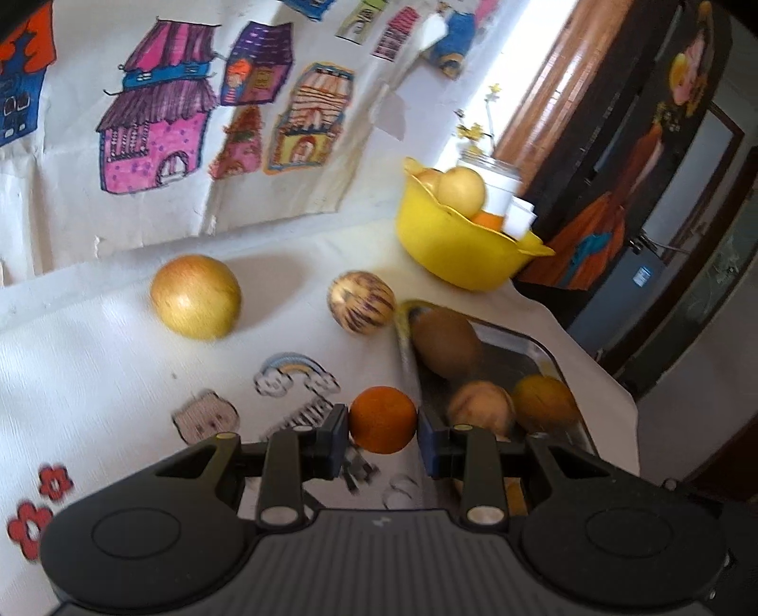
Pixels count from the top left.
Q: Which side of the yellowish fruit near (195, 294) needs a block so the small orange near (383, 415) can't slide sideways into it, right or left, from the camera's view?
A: right
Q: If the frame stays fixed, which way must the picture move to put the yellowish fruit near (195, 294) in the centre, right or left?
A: right
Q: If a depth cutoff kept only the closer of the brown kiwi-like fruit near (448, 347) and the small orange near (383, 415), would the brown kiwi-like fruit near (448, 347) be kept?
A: no
